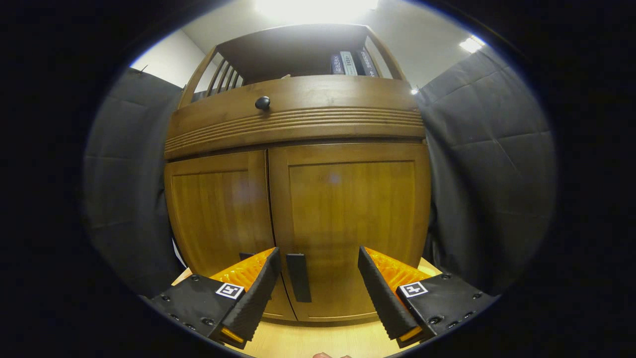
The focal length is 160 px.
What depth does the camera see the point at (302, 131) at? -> 0.229 metres
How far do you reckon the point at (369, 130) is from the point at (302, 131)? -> 0.102 metres
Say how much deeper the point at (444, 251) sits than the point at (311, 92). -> 0.480 metres
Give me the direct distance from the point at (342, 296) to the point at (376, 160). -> 0.307 metres
